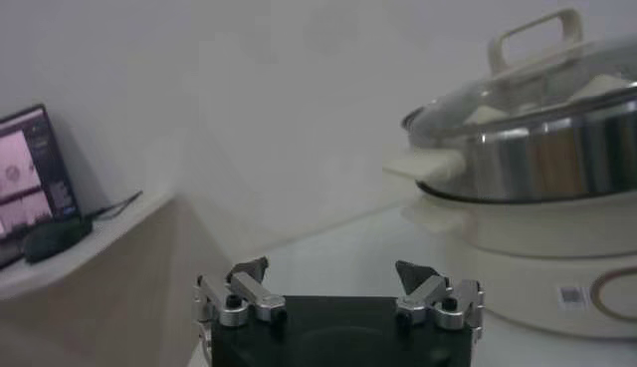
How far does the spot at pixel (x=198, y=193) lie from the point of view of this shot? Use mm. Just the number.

725

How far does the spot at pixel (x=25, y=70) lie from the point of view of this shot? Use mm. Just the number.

670

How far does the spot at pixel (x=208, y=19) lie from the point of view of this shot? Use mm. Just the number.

639

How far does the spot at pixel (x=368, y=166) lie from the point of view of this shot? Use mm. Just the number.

705

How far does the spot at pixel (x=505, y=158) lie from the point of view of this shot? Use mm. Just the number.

268

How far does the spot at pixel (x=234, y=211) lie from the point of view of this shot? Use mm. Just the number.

734

